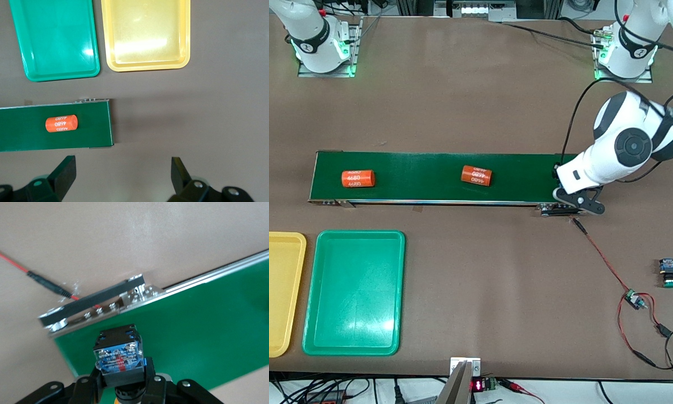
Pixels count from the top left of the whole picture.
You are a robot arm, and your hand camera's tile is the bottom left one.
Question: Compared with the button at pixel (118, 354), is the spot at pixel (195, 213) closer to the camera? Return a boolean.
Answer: false

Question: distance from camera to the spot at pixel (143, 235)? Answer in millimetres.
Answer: 224 millimetres

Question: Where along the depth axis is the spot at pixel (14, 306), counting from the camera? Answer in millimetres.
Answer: 218 millimetres

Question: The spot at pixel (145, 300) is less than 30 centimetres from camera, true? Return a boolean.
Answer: true

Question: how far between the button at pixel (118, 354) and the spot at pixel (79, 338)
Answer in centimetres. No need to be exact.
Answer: 7 centimetres

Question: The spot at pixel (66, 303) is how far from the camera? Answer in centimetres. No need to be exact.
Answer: 23 centimetres

